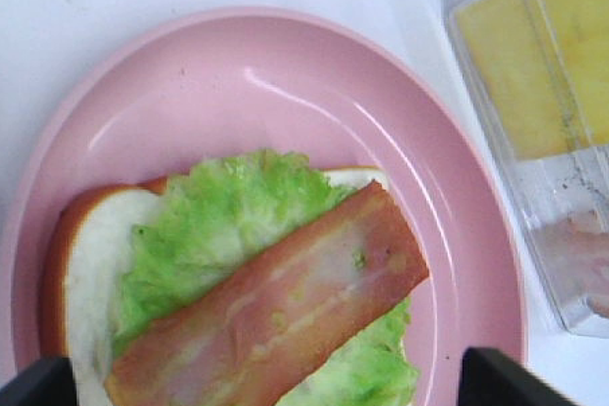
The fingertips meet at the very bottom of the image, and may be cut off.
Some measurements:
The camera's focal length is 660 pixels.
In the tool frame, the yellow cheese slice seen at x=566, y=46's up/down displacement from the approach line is 4.2 centimeters up.
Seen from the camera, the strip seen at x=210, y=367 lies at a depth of 20.1 centimeters.
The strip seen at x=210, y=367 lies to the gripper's left.
